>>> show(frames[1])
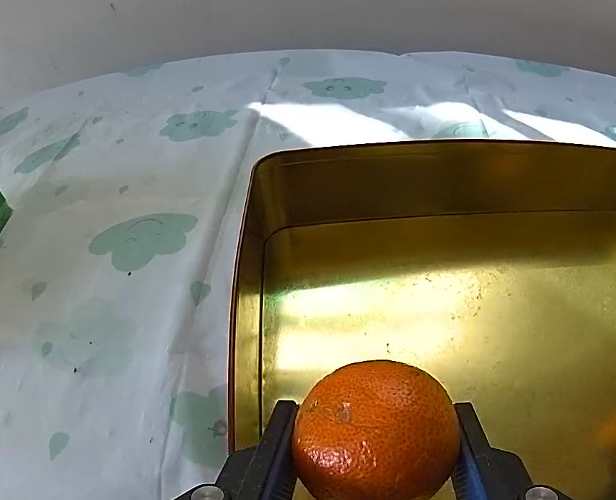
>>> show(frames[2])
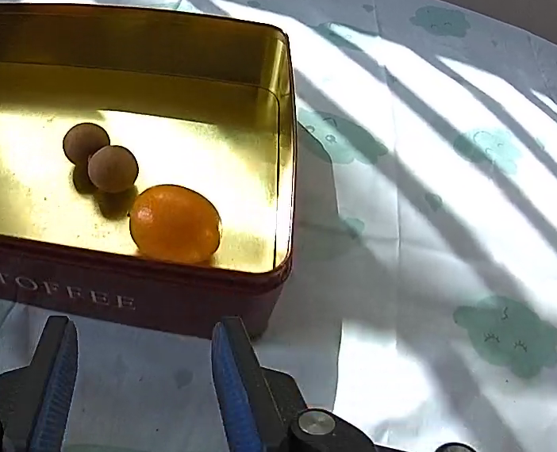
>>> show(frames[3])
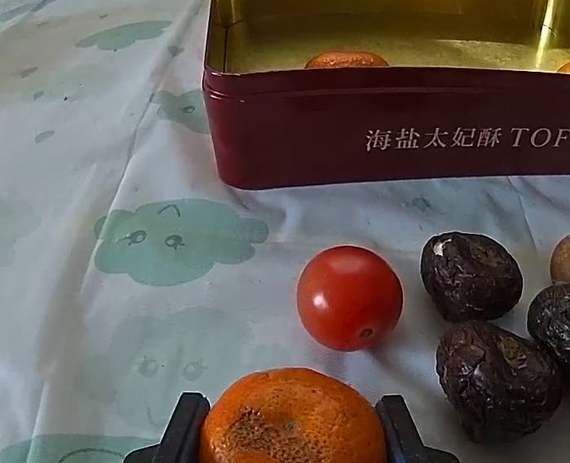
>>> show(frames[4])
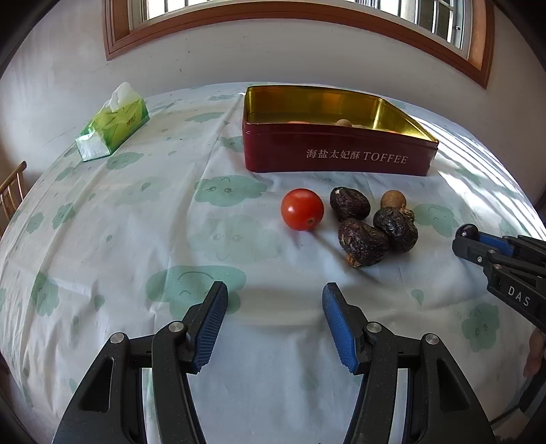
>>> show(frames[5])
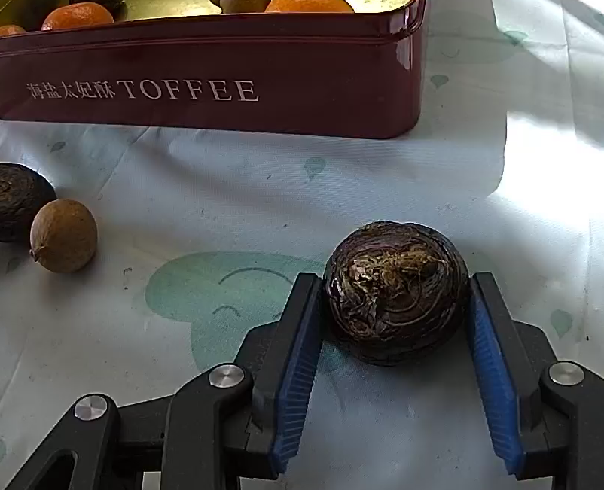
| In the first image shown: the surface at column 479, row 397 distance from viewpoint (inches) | 6 |
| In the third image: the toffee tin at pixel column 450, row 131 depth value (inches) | 7 |
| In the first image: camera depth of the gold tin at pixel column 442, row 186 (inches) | 9 |
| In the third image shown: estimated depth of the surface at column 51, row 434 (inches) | 5 |
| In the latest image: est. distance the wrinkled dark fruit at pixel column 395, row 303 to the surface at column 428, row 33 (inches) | 6 |
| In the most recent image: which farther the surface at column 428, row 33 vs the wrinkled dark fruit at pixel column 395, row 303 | surface at column 428, row 33 |
